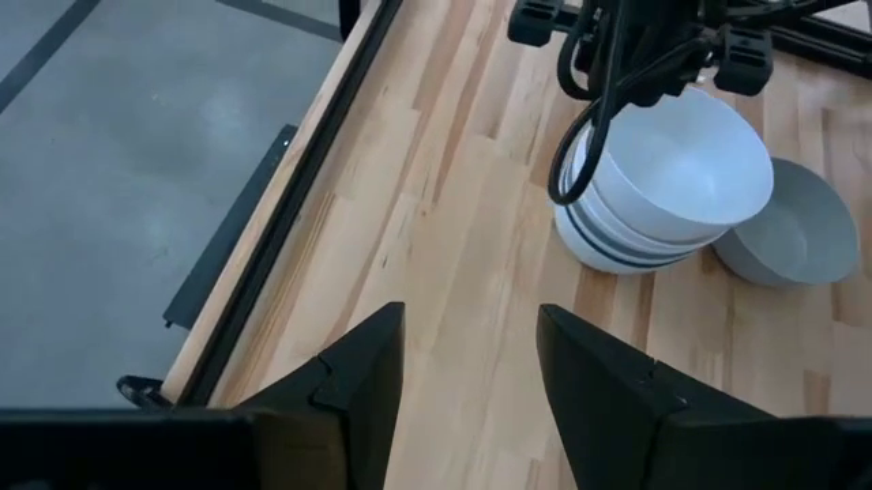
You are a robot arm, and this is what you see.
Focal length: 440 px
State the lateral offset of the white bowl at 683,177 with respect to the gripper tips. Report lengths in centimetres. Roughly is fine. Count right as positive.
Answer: 22
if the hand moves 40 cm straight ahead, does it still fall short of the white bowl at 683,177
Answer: nope
